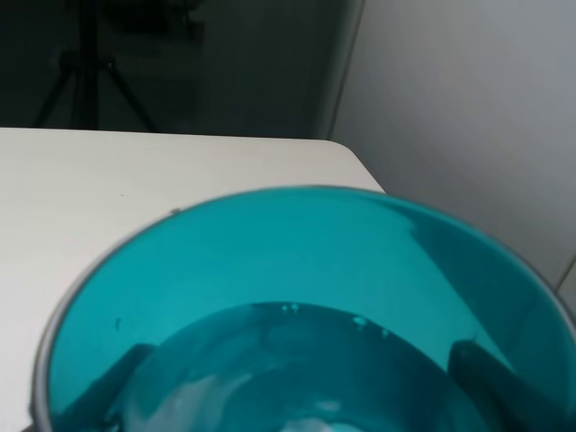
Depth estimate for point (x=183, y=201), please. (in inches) about 17.3 inches
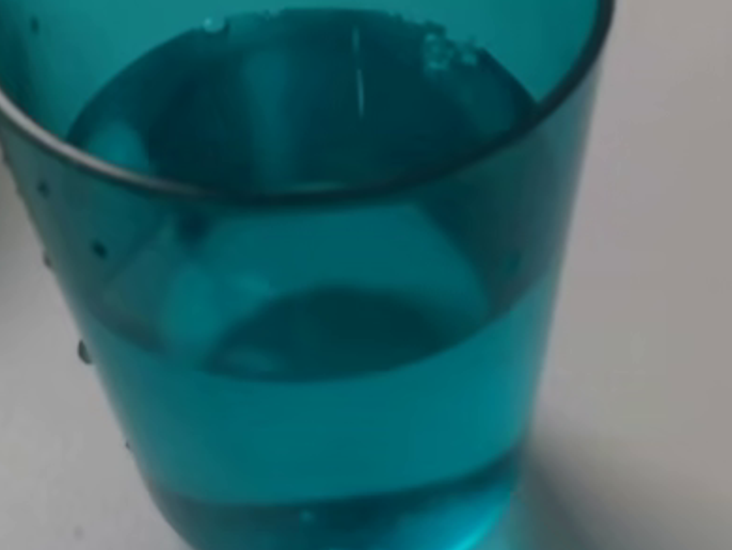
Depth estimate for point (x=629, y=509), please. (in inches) about 7.4 inches
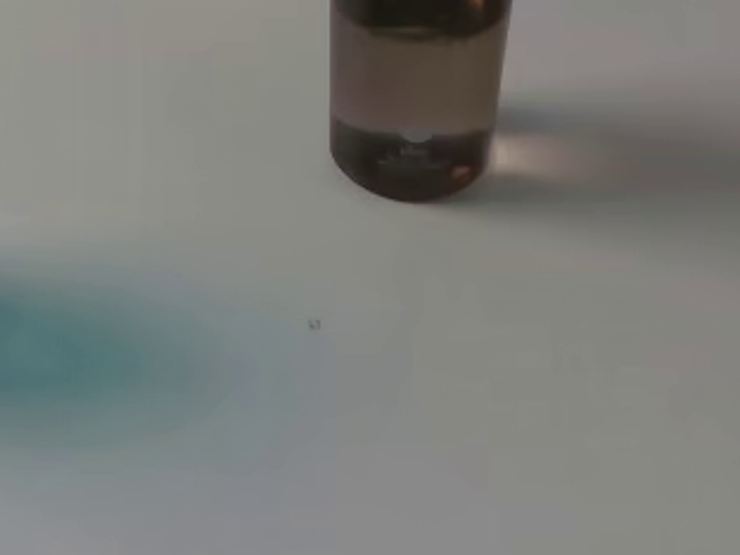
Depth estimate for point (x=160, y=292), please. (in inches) about 18.7 inches
